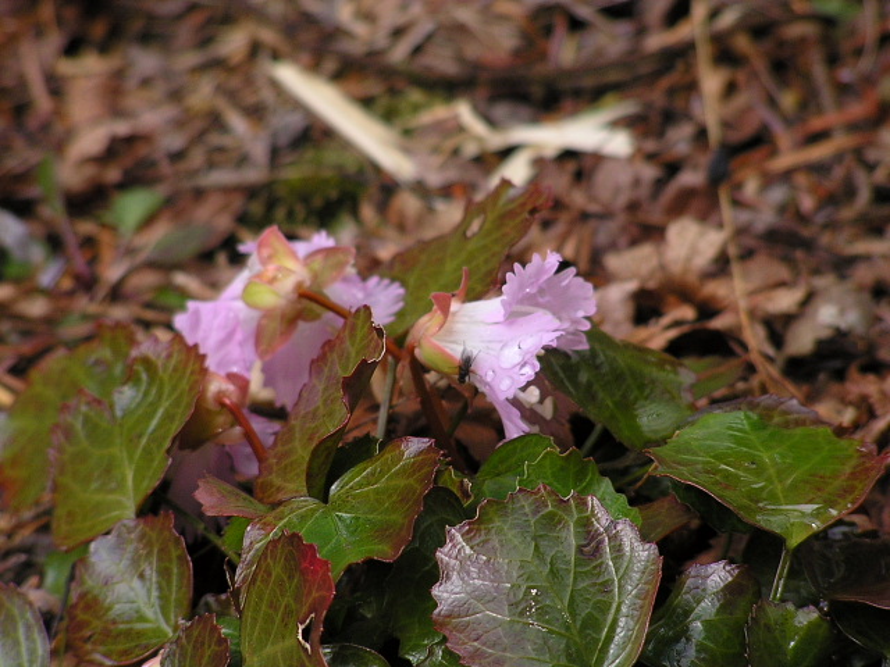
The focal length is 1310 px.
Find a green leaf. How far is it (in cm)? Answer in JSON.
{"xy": [771, 470], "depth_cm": 24.5}
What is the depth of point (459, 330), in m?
0.261
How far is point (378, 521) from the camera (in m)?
0.237
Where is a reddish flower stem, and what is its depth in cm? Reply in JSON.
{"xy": [345, 314], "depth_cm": 27.3}
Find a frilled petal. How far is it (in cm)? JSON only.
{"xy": [552, 296], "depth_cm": 25.6}
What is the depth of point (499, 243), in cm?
28.3
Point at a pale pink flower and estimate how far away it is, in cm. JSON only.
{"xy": [305, 341], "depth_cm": 29.1}
